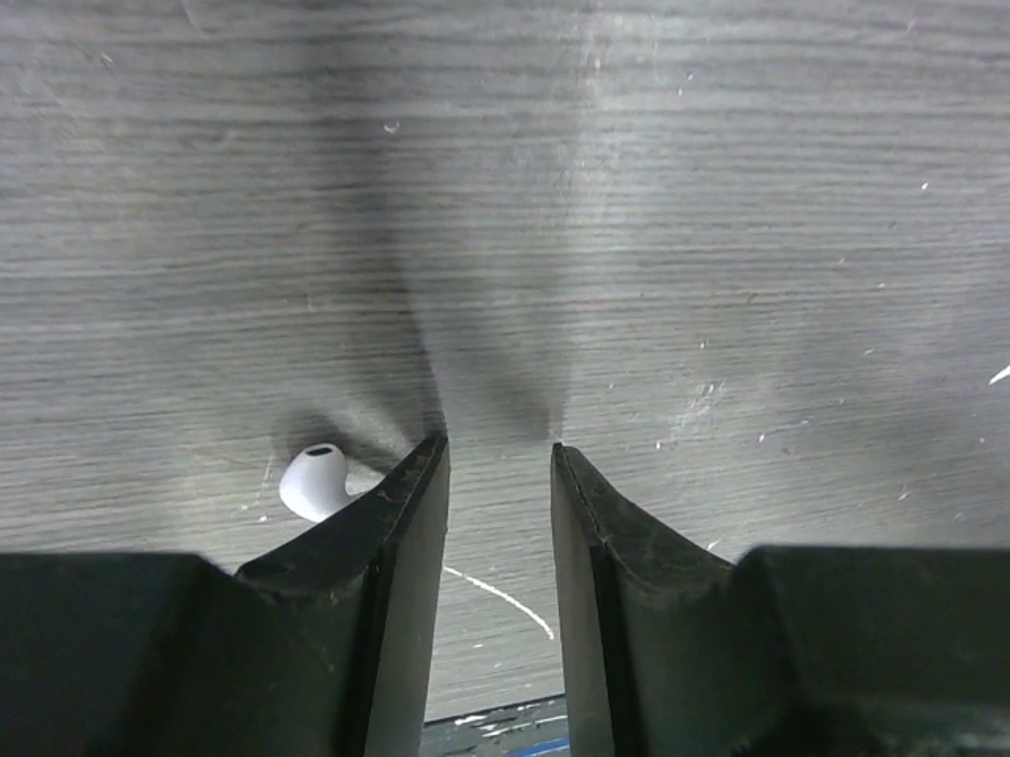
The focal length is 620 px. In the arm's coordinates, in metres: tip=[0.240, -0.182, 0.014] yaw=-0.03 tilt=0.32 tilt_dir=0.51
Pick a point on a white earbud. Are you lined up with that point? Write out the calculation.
White earbud: at (313, 481)
Going straight down, the gripper lands at: (492, 441)
Gap right in the picture ≈ -0.042 m
Gap up in the picture ≈ 0.007 m (measured parallel to the ground, though from here the point appears below the landing spot)
Picture right, in the arm's axes = (cos(yaw), sin(yaw)) = (cos(-0.03), sin(-0.03)) = (1.000, -0.030)
Picture up, in the arm's axes = (-sin(yaw), cos(yaw)) = (0.030, 1.000)
Move = gap right * picture right + gap up * picture up = -0.042 * (1.000, -0.030) + 0.007 * (0.030, 1.000) = (-0.042, 0.008) m
New position = tip + move = (0.240, -0.182) + (-0.042, 0.008) = (0.198, -0.174) m
Distance to move = sqrt((-0.042)^2 + 0.008^2) = 0.043 m
Lined up (within 0.02 m)? 0.043 >= 0.02, so no
